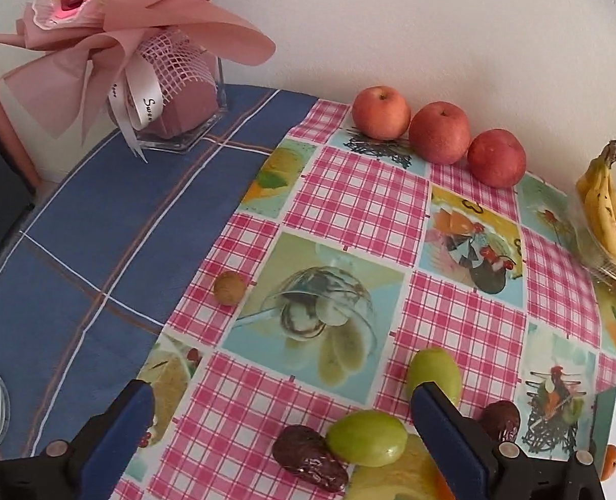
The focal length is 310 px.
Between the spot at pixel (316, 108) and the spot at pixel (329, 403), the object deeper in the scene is the spot at pixel (316, 108).
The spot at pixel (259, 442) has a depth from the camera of 17.7 cm.
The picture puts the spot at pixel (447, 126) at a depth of 30.7 cm.
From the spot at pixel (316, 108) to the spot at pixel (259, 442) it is 40.3 cm.
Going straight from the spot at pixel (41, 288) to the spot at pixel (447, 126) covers 47.2 cm.
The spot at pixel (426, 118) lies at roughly 31.8 cm from the camera.
